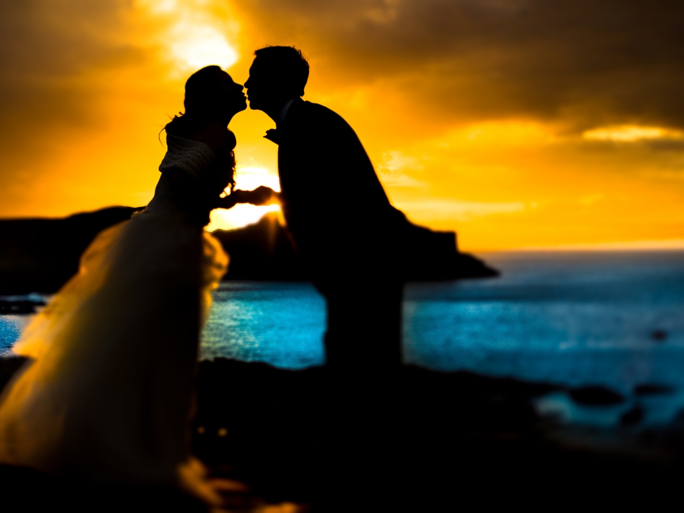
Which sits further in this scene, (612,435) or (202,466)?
(612,435)

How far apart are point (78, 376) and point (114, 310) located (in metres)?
0.42

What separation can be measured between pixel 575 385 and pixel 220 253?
79.7ft

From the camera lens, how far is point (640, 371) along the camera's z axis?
4060 cm

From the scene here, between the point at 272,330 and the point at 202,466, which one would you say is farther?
the point at 272,330

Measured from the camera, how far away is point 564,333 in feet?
233

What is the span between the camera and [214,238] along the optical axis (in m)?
3.86

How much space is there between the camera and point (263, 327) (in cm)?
5467

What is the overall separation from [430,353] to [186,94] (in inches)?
2044

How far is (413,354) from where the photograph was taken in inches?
1947

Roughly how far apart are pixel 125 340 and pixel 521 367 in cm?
5370

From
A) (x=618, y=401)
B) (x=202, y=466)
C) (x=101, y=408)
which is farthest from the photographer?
(x=618, y=401)

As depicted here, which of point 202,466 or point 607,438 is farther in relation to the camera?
point 607,438

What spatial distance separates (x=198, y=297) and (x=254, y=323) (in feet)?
169

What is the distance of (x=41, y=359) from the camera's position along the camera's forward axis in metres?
3.45

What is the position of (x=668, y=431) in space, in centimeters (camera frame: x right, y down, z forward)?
(1063, 568, 1784)

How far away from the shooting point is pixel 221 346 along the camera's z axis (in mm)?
45156

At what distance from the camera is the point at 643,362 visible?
45.0 metres

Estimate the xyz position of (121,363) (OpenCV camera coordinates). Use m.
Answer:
(-1.25, 0.60, 3.18)

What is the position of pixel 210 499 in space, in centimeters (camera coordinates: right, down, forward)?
(-66, 123, 282)

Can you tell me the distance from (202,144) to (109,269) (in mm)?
1062

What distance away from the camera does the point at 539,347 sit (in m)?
62.8

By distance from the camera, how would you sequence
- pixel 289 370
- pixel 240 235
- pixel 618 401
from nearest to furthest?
1. pixel 289 370
2. pixel 240 235
3. pixel 618 401
